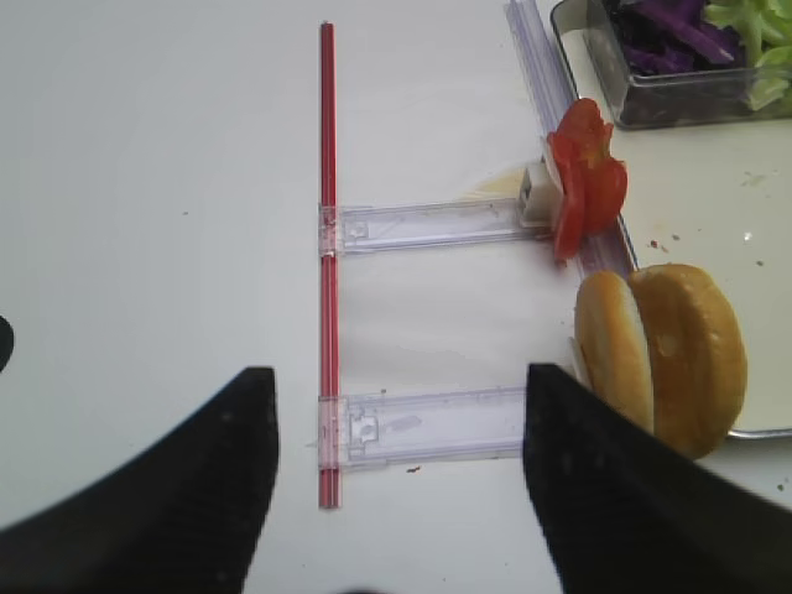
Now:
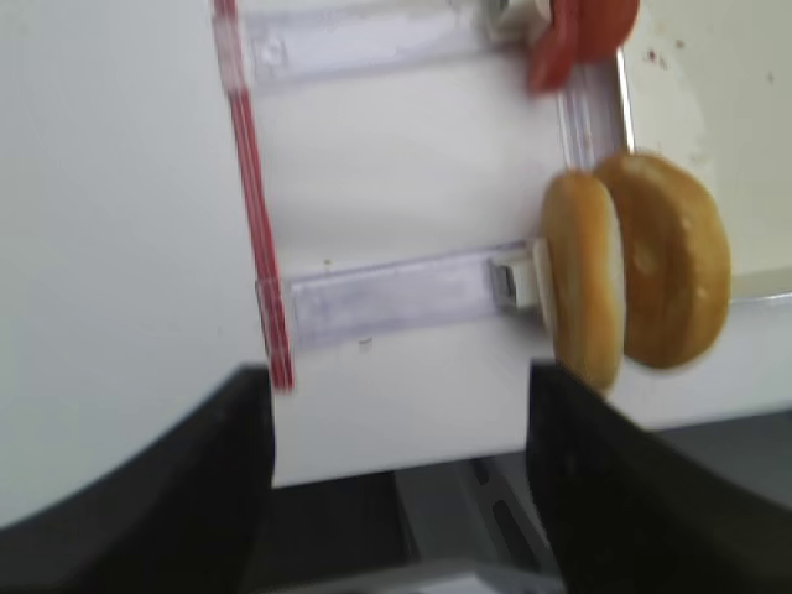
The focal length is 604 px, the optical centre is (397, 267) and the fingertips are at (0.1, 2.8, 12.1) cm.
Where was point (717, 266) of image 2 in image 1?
[723, 317]
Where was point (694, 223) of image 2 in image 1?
[694, 286]
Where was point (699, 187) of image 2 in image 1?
[694, 268]
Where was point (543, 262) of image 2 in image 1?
[576, 356]
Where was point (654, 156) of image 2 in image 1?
[657, 264]
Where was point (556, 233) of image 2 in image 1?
[584, 319]
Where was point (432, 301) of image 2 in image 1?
[478, 432]
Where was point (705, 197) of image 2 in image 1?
[702, 272]
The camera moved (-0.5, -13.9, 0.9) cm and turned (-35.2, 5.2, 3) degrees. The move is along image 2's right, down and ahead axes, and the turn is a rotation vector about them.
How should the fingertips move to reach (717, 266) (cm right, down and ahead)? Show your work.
Same point in image 1: (723, 317)
Lens distortion: small
With the camera's turn undone = (723, 317) rotated by (35.2, -5.2, -3) degrees = (691, -100)
Disparity in y = -100 - 266 = -366 px
Pixels from centre = -100 - 267 = -367 px
Depth = (focal length × move down - pixels from centre × move ahead) / disparity = (604 × (-13.9) - (-367) × 0.9) / (-366) = (-8395.6 - (-330.3)) / (-366) = -8065.3 / (-366) = 22.0 cm
Right of the camera ≈ 11.5 cm
Down from the camera ≈ 0.0 cm
From the fingertips = (right, down, depth) - fingertips = (11.5, 0.0, 22.0) - (0.1, 2.8, 12.1) = (11.4, -2.8, 9.9) cm
Between the fingers? no
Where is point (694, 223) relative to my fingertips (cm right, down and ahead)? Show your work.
Same point in image 1: (694, 286)
Lens distortion: small
With the camera's turn undone = (694, 286) rotated by (35.2, -5.2, -3) degrees = (669, -141)
Disparity in y = -141 - 223 = -364 px
Pixels from centre = -141 - 267 = -408 px
Depth = (focal length × move down - pixels from centre × move ahead) / disparity = (604 × (-13.9) - (-408) × 0.9) / (-364) = (-8395.6 - (-367.2)) / (-364) = -8028.4 / (-364) = 22.1 cm
Right of the camera = (x - centre x) × depth / focal length = (694 - 397) × 22.1 / 604 = 10.9 cm
Down from the camera = (y - centre y) × depth / focal length = (223 - 267) × 22.1 / 604 = -1.6 cm
From the fingertips = (right, down, depth) - fingertips = (10.9, -1.6, 22.1) - (0.1, 2.8, 12.1) = (10.8, -4.4, 10.0) cm
Between the fingers? no
